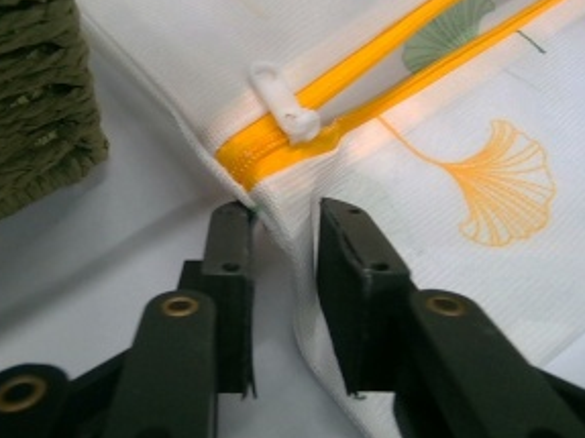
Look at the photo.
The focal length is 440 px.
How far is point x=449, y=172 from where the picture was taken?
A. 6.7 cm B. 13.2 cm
B.
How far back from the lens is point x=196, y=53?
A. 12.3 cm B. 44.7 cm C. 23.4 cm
A.
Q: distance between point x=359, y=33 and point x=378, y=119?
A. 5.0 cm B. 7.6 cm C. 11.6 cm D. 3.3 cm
D.
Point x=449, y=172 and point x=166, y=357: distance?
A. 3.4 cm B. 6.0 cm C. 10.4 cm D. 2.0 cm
C.
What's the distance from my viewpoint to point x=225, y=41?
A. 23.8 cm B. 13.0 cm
B.
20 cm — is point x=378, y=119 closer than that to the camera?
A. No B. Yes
B.
